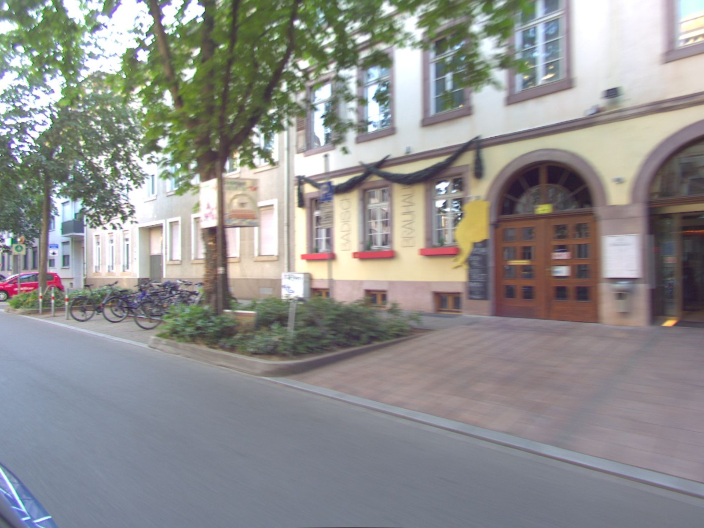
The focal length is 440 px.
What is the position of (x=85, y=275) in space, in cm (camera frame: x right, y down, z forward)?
(-1857, 80, 3071)

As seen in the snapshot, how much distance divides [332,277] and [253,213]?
6608 millimetres

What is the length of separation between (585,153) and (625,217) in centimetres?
161

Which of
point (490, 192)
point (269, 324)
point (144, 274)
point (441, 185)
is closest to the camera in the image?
point (269, 324)

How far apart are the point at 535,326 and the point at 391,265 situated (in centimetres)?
454

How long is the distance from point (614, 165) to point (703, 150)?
207 centimetres

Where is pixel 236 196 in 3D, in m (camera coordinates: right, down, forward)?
(-2.10, -1.20, 8.04)

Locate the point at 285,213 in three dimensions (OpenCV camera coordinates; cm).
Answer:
(-241, -178, 1598)

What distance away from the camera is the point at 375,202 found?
46.0ft

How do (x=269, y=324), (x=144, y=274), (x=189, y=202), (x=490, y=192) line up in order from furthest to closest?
(x=144, y=274)
(x=189, y=202)
(x=490, y=192)
(x=269, y=324)

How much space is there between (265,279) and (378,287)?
5537 mm

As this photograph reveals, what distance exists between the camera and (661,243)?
9.93m

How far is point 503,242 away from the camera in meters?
10.9

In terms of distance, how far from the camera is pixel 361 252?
44.9 ft

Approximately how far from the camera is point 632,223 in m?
8.85

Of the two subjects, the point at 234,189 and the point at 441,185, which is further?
the point at 441,185

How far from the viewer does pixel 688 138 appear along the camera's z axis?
8.30 metres

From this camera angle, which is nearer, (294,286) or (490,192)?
(490,192)

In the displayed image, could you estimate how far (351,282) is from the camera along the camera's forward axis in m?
13.9

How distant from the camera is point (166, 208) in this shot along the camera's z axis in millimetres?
22528

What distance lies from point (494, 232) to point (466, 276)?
1.29 meters

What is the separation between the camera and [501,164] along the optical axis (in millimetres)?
10701

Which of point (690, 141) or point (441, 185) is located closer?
point (690, 141)
